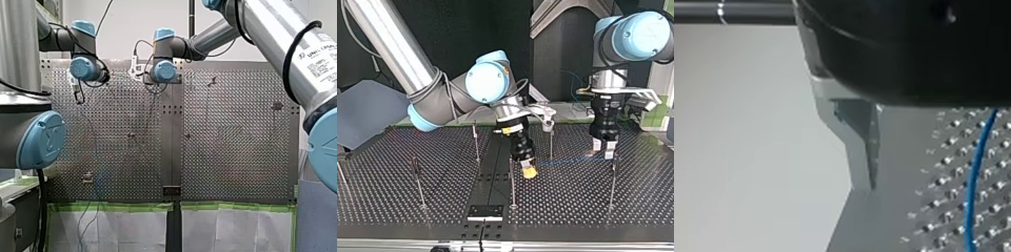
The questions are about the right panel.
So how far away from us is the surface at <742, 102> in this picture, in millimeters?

1728 millimeters

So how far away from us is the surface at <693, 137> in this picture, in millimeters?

1661 millimeters

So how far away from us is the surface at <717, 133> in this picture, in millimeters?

1651 millimeters

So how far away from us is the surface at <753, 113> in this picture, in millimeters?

1678 millimeters

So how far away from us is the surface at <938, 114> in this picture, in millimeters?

431 millimeters

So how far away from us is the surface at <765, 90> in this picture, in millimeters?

1743 millimeters

